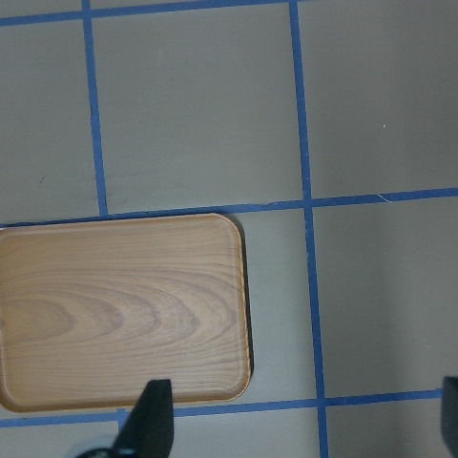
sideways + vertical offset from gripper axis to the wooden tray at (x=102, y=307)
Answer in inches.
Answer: left 8.5, down 3.0
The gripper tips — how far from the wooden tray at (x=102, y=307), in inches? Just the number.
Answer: 16.9
